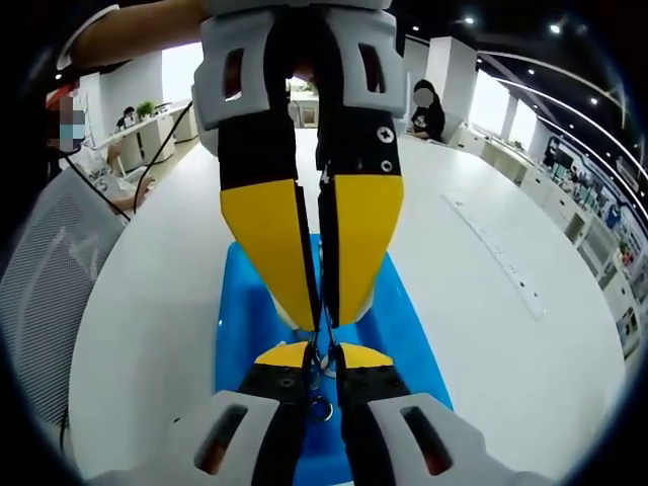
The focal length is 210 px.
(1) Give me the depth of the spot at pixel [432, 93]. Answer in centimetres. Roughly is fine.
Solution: Around 142 centimetres.
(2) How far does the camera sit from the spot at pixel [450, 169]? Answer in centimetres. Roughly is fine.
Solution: Around 51 centimetres.
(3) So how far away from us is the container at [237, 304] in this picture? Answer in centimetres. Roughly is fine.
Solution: Around 14 centimetres.
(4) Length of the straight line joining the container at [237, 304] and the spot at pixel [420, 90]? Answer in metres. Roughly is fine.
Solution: Around 2.20 metres.
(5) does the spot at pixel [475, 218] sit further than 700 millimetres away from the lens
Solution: No.
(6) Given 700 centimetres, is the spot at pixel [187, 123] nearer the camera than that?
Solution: Yes.
